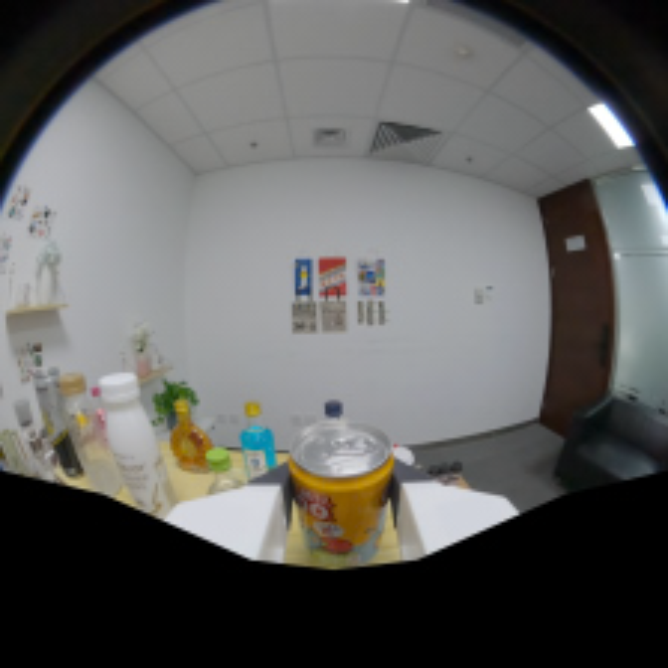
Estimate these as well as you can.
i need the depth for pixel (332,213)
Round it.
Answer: 74 inches
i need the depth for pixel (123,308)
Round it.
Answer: 45 inches
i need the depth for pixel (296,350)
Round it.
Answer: 78 inches
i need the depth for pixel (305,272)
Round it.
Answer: 76 inches
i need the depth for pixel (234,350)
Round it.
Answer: 77 inches
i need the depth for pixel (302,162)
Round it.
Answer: 72 inches
